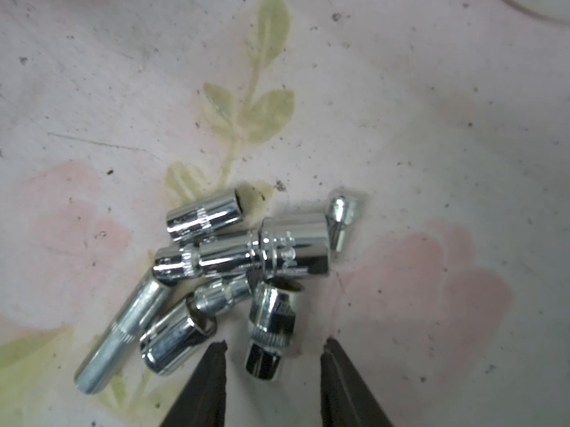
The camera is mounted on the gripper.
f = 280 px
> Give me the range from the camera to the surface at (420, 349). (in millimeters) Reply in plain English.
The camera is separated from the surface at (420, 349) by 107 millimeters.
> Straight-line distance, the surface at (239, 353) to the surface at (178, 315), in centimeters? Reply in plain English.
From the surface at (239, 353) to the surface at (178, 315) it is 2.9 centimeters.
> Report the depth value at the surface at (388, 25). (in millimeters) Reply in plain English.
The surface at (388, 25) lies at roughly 103 millimeters from the camera.
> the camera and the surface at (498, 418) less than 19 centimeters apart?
Yep
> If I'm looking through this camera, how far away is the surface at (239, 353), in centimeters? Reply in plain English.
The distance between the lens and the surface at (239, 353) is 10.8 centimeters.
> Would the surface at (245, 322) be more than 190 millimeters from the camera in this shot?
Nope
